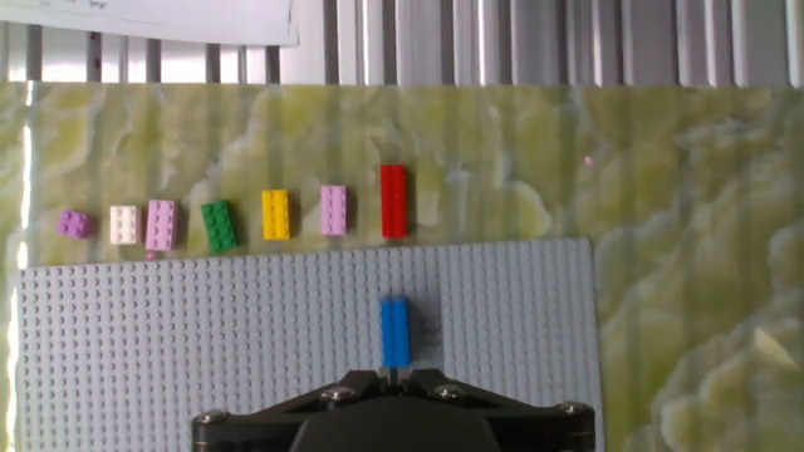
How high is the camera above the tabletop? 379mm
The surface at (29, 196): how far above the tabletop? 0mm
